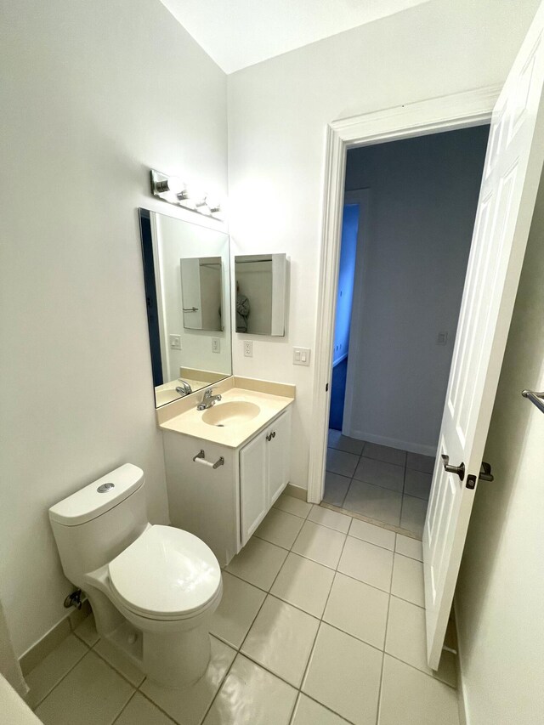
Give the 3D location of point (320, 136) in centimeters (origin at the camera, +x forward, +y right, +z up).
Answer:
(152, 26, 119)

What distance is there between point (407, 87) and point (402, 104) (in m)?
0.07

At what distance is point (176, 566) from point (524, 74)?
1924mm

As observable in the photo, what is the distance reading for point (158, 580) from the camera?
1.02 metres

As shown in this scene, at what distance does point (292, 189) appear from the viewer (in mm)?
1634

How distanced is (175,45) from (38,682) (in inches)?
107

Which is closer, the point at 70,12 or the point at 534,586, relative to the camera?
the point at 534,586

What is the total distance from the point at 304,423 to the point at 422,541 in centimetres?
96

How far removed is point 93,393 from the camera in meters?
1.19

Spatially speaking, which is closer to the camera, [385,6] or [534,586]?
[534,586]

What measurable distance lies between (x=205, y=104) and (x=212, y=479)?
77.8 inches

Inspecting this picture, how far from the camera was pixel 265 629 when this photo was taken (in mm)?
1255

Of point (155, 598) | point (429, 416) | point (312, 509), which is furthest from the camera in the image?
point (429, 416)

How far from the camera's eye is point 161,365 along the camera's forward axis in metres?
1.50

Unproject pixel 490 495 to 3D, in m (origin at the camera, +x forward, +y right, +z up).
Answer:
(1.06, 0.81, -0.49)

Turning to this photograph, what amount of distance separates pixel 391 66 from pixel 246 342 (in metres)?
1.55

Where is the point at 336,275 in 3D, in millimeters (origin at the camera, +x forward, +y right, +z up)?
(1648, 367, 496)

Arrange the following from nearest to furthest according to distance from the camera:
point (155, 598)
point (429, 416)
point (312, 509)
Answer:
point (155, 598) → point (312, 509) → point (429, 416)

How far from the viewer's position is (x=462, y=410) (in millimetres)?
1084

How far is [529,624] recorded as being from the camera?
0.67 m

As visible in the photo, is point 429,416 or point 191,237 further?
point 429,416

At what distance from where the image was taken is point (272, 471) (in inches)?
68.0

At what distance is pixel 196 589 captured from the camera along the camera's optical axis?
0.99 metres
